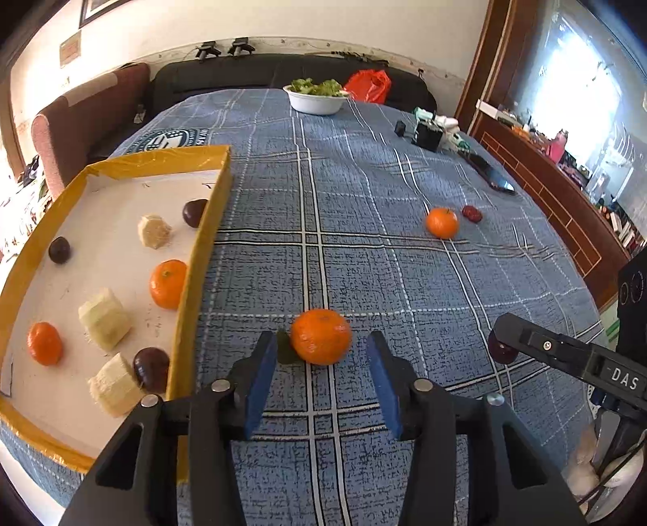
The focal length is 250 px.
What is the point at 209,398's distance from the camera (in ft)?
0.225

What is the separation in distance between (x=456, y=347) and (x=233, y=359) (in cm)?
16.8

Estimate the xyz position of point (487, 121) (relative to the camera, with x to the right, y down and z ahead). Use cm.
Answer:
(95.4, -87.6, 100.5)

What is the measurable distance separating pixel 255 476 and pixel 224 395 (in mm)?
80

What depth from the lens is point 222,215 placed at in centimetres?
21.7

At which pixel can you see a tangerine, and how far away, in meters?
[168, 283], 0.142 meters

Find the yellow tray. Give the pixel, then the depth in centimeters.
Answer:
(210, 227), 18.3 centimeters

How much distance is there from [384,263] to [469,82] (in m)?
1.778

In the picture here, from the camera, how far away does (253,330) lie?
0.538 ft

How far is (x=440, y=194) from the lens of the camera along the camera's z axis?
1.057 ft

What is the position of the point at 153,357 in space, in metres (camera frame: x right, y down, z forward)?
(-0.098, 0.050, 0.115)

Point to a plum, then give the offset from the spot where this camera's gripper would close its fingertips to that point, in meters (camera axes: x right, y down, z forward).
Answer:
[195, 213], offset (-0.114, -0.088, 0.068)

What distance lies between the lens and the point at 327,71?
1.123 m

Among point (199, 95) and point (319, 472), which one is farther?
point (199, 95)

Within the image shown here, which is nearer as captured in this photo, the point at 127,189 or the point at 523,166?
the point at 127,189

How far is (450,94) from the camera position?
132.2 centimetres

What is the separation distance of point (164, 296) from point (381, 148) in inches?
13.87

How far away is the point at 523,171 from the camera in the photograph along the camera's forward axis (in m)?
0.794

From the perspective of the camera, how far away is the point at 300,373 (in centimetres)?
15.0

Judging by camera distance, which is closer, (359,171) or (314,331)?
(314,331)
